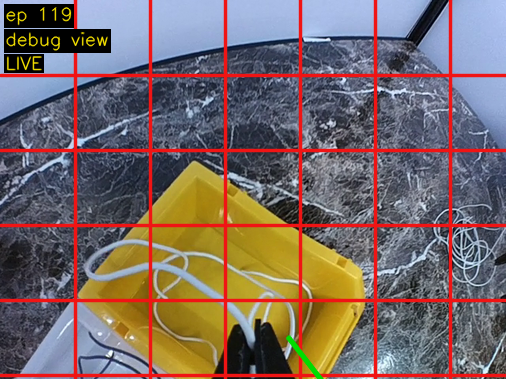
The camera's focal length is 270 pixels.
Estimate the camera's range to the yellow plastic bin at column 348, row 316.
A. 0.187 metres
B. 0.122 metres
A. 0.187 metres
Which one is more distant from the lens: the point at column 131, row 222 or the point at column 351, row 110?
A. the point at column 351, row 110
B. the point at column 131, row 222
A. the point at column 351, row 110
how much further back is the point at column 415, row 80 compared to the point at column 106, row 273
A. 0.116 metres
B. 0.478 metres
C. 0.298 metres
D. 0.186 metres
C. 0.298 metres
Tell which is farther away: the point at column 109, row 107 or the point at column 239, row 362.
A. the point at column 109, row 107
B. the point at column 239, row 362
A. the point at column 109, row 107
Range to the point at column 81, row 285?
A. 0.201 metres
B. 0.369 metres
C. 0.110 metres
A. 0.201 metres
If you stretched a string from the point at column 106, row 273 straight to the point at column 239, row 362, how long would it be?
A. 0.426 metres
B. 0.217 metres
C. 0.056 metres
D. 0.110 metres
D. 0.110 metres
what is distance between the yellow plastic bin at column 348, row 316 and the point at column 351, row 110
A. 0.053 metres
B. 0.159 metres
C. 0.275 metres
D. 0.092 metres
C. 0.275 metres
